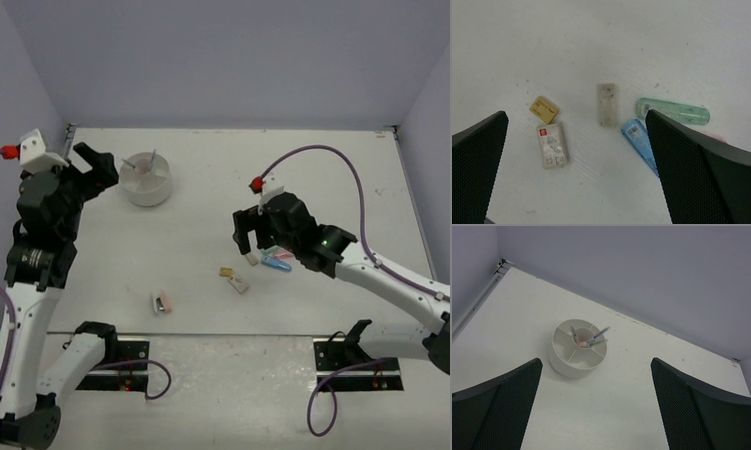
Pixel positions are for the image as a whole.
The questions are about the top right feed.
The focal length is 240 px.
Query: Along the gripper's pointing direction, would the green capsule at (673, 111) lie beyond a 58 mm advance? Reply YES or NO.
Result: YES
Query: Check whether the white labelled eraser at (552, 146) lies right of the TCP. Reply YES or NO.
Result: NO
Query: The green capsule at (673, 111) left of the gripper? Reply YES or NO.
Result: NO
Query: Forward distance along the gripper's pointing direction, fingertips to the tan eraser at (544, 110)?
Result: 88 mm
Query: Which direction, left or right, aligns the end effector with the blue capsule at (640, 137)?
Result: right
